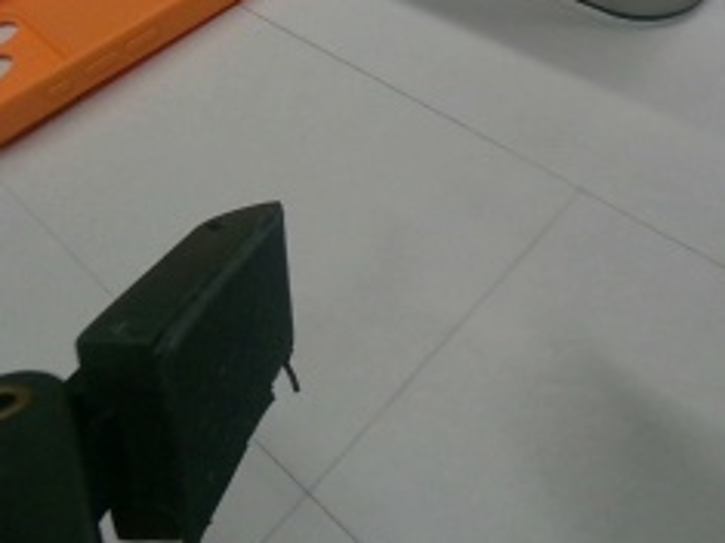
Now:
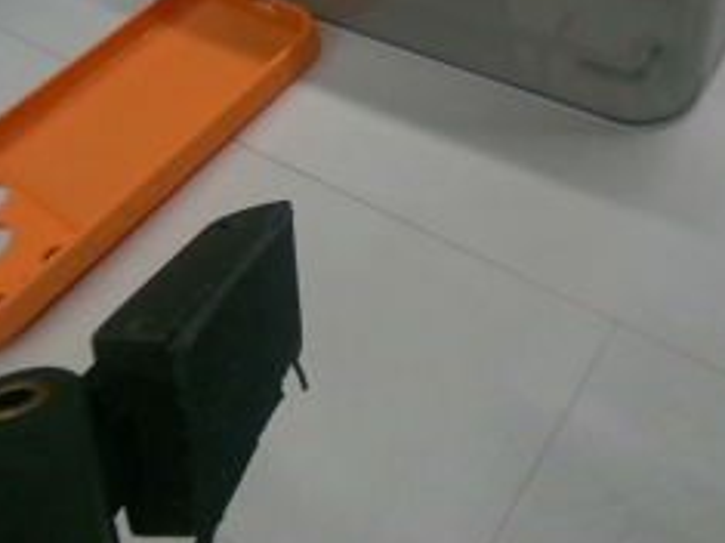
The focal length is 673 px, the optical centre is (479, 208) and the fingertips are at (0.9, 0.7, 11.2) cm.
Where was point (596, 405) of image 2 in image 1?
[550, 261]
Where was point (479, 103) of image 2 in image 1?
out of view
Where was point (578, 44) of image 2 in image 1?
out of view
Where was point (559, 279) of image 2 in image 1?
[535, 149]
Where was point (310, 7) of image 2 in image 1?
out of view
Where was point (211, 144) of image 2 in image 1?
[216, 5]
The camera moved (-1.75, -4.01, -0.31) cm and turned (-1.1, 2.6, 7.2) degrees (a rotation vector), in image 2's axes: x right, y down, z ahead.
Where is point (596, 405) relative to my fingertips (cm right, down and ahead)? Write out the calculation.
Same point in image 1: (550, 261)
Lens distortion: small
With the camera's turn undone = (550, 261) rotated by (1.1, -2.6, -7.2) degrees = (524, 241)
Shift in y = 241 - 405 = -164 px
Pixels from centre = 241 - 208 = 33 px
Depth = (focal length * move down - pixels from centre * move ahead) / shift = (673 * (-4.01) - 33 * (-0.31)) / (-164) = (-2698.73 - (-10.23)) / (-164) = -2688.5 / (-164) = 16.4 cm
Right of the camera = (x - centre x) * depth / focal length = (596 - 479) * 16.4 / 673 = 2.9 cm
Down from the camera = (y - centre y) * depth / focal length = (405 - 208) * 16.4 / 673 = 4.8 cm
Offset = (right, down, depth) - fingertips = (2.9, 4.8, 16.4) - (0.9, 0.7, 11.2) = (2.0, 4.1, 5.2) cm
Between the fingers? no
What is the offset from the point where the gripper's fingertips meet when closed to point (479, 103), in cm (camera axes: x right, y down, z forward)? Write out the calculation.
Same point in image 1: out of view, so can't triangulate
Estimated depth ~ 22.4 cm
Right of the camera = (x - centre x) * depth / focal length = (479 - 479) * 22.4 / 673 = 0.0 cm
Down from the camera = (y - centre y) * depth / focal length = (103 - 208) * 22.4 / 673 = -3.5 cm
Offset = (right, down, depth) - fingertips = (0.0, -3.5, 22.4) - (0.9, 0.7, 11.2) = (-0.9, -4.2, 11.2) cm
Between the fingers? no
